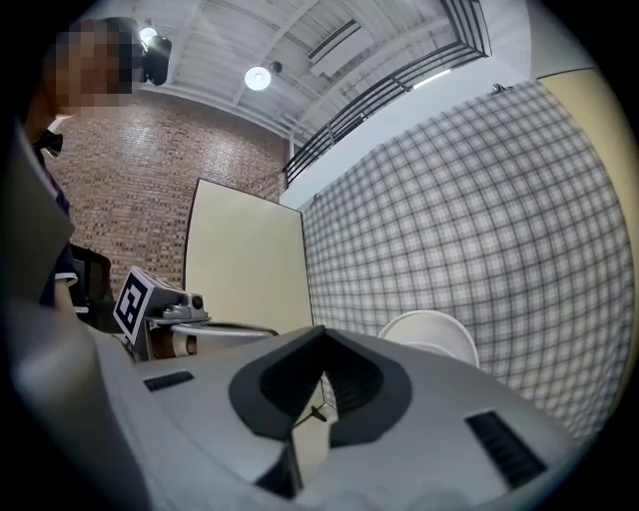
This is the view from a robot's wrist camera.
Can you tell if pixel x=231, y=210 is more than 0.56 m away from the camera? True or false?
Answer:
true
